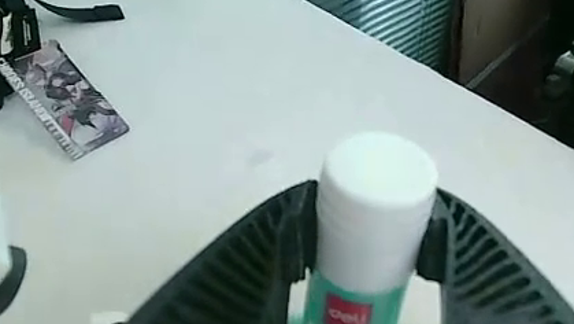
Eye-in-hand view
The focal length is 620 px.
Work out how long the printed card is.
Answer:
7.7 centimeters
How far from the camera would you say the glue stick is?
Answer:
12.1 centimeters
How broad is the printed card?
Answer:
4.3 centimeters
